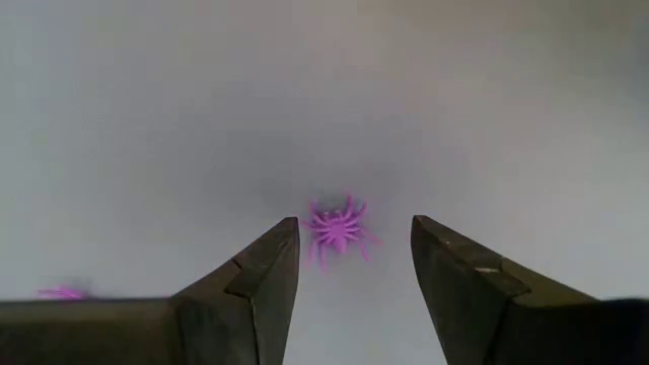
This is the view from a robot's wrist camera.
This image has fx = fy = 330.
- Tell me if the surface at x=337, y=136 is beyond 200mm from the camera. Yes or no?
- No
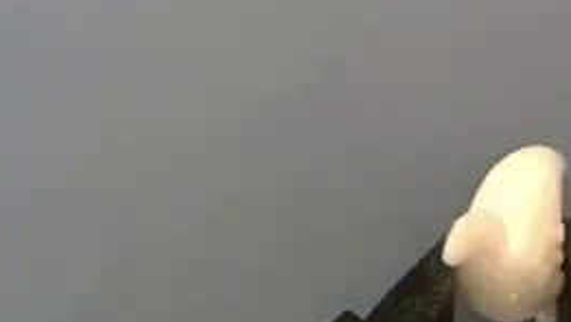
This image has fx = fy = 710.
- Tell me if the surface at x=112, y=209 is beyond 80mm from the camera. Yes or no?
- Yes
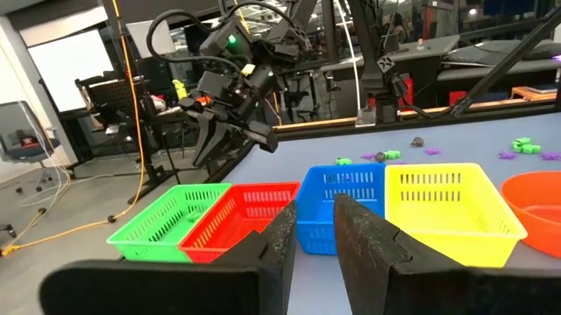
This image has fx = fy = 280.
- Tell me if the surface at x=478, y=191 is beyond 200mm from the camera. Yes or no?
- Yes
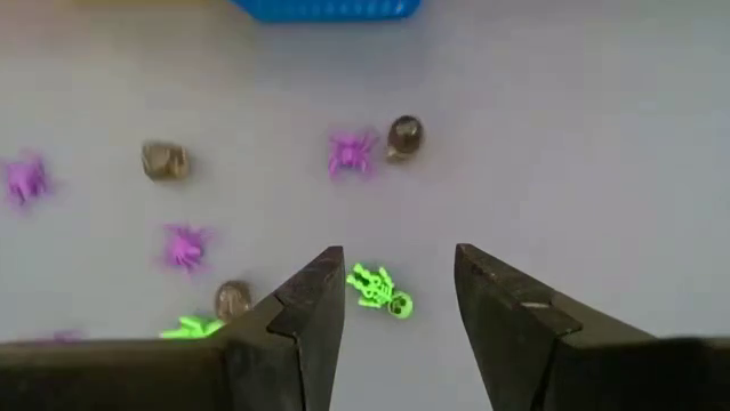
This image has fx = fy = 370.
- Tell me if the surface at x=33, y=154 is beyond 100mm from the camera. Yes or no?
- Yes
